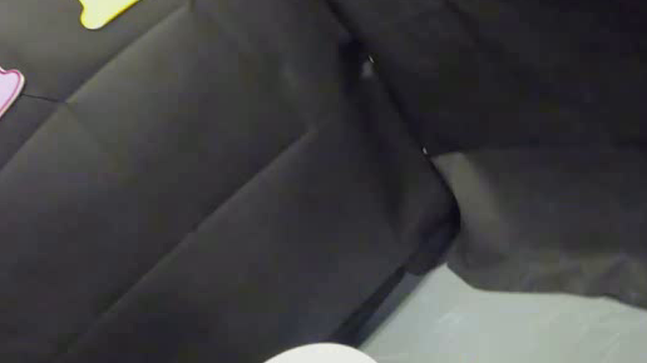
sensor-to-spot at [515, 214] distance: 77.2 cm
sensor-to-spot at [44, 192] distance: 59.9 cm
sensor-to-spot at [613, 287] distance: 58.3 cm
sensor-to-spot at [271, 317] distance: 78.6 cm
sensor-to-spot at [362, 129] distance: 77.6 cm
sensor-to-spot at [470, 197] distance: 85.5 cm
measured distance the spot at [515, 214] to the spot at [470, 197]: 11.6 cm
